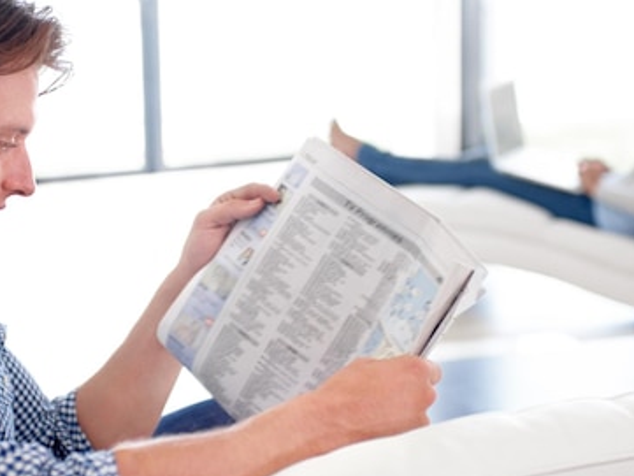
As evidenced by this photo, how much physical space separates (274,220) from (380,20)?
20.3 ft

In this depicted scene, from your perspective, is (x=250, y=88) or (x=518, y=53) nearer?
(x=518, y=53)

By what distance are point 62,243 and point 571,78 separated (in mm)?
2097

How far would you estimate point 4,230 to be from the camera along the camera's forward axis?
519 centimetres

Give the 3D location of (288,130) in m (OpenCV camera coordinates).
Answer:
(-0.17, -0.65, 7.62)

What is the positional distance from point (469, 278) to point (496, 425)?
345 millimetres

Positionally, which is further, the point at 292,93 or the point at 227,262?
the point at 292,93

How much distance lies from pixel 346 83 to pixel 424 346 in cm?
642

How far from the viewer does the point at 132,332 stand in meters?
1.44

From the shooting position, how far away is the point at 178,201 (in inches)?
232

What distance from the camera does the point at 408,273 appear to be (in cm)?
118

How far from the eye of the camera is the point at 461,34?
6820 millimetres

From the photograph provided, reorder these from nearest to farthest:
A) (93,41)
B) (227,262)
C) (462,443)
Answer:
(462,443) < (227,262) < (93,41)

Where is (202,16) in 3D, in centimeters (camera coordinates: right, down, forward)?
(-65, -126, 712)

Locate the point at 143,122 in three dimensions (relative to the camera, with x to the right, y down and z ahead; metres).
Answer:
(-0.95, -0.63, 6.79)

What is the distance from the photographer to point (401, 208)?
1.18 m

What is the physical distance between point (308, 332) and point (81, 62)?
5.90 meters

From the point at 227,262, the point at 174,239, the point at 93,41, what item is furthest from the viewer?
the point at 93,41

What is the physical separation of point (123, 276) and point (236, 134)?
3.28 m

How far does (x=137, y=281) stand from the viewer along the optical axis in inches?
168

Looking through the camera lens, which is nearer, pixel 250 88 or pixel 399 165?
pixel 399 165

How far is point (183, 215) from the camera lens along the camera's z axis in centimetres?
553

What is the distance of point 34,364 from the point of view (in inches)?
130
